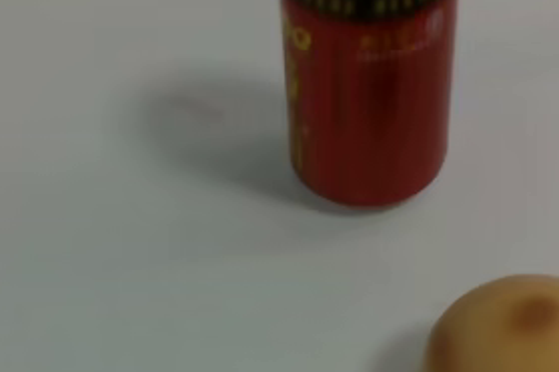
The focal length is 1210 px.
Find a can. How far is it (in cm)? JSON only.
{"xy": [369, 49], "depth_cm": 42.6}
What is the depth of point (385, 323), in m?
0.454
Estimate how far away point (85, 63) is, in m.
0.556
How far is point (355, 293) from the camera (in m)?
0.464
